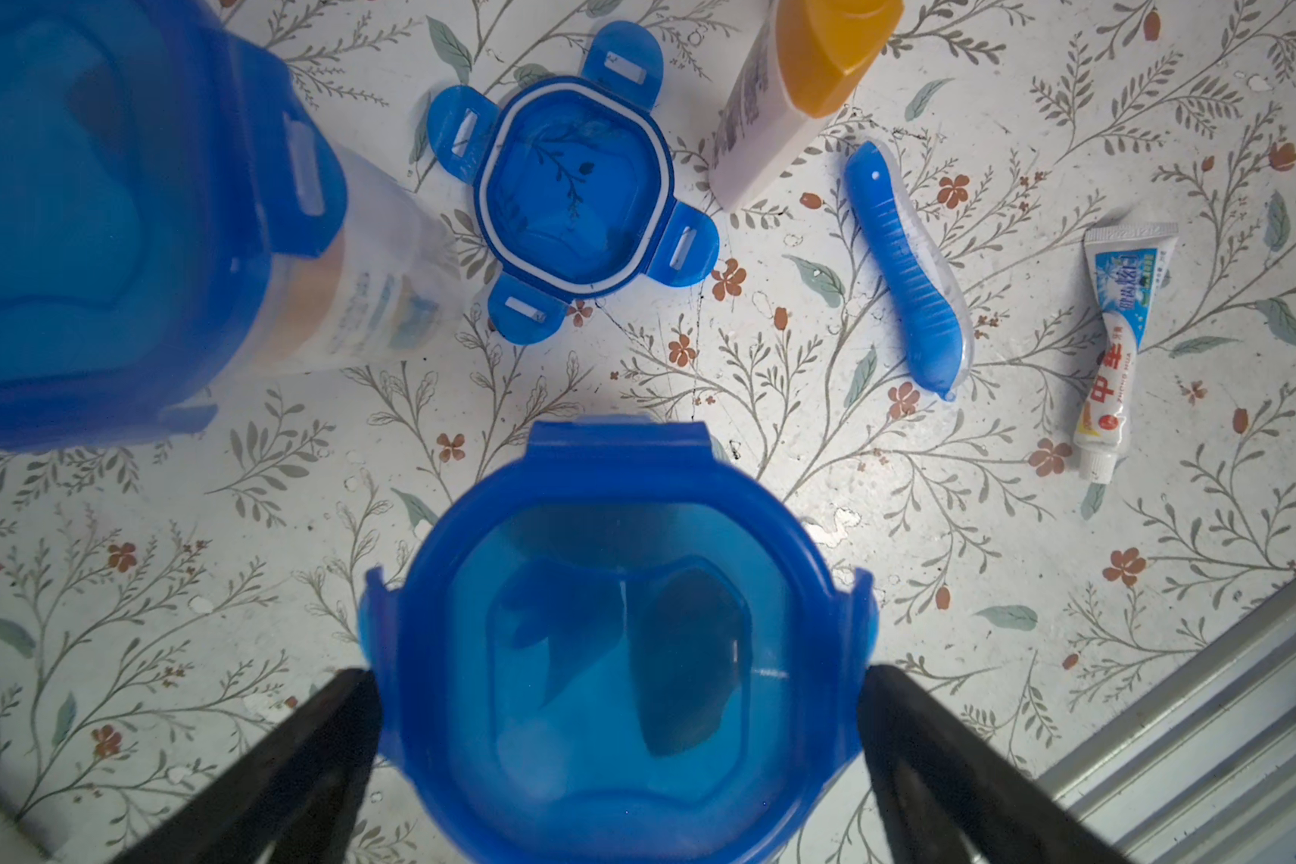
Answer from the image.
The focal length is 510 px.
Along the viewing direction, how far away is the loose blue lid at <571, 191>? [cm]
22.1
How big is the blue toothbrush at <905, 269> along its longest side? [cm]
10.5
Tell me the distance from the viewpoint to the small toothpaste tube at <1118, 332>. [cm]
21.7
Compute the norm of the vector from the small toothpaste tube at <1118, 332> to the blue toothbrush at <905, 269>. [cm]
9.5
